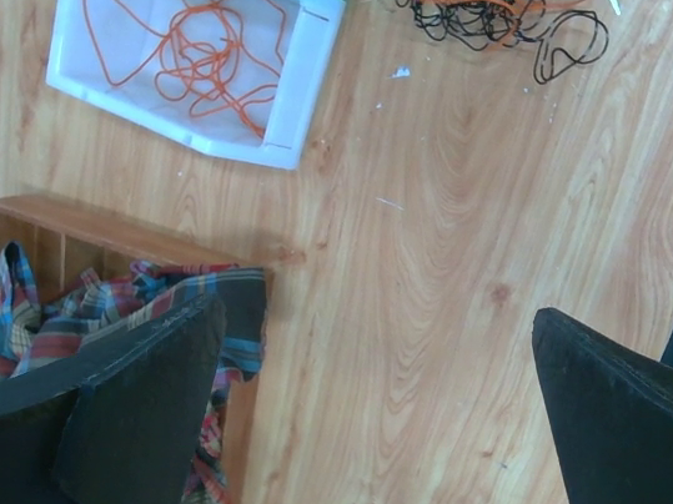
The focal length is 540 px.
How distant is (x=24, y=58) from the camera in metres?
0.502

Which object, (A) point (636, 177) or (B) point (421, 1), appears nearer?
(A) point (636, 177)

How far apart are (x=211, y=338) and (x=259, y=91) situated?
1.017 ft

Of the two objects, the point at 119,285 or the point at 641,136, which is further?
the point at 119,285

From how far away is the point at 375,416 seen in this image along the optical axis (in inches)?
17.56

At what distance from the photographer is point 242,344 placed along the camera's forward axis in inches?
14.60

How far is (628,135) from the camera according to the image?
33.0 cm

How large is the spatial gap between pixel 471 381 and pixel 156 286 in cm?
25.3

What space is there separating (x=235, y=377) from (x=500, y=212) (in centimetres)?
21.0

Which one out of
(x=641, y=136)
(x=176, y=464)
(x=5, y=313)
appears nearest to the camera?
(x=176, y=464)

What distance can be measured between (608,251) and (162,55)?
0.370 metres

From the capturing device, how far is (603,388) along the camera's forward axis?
0.096 meters

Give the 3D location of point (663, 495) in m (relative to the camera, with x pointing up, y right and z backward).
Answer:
(-0.036, 0.048, -0.076)

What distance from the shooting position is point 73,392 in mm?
83

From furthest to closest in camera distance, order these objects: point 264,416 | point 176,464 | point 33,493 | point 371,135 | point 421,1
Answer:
point 264,416
point 371,135
point 421,1
point 176,464
point 33,493

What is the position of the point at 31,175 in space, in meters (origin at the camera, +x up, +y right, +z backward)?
(0.073, -0.287, -0.529)

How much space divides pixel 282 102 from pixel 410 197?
0.112 meters

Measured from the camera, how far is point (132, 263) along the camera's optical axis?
0.434 m

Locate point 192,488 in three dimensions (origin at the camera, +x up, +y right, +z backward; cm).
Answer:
(-17.7, -10.7, -41.4)

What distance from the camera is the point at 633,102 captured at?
32.5 centimetres

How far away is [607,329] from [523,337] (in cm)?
5.7

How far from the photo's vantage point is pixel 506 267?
378mm

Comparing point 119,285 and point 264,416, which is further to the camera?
point 264,416
